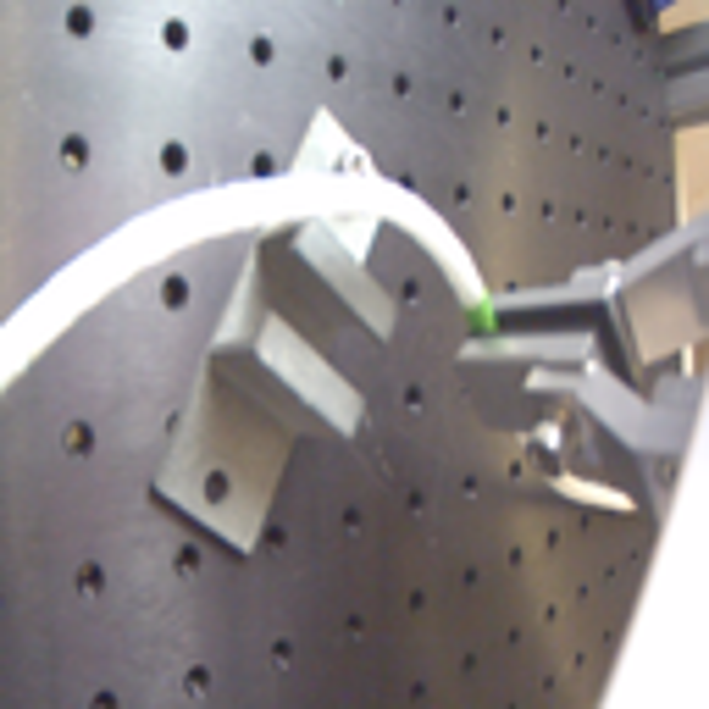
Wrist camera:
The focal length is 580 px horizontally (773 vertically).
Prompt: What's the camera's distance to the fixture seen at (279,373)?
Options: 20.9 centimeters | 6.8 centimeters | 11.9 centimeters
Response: 11.9 centimeters

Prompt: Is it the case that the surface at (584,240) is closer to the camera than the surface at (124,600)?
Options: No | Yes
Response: No

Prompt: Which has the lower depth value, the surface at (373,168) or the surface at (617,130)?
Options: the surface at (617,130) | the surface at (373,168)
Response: the surface at (373,168)

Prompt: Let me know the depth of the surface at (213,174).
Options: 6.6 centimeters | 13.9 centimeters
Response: 13.9 centimeters

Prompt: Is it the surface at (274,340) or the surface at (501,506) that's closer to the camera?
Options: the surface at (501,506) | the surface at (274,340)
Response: the surface at (274,340)

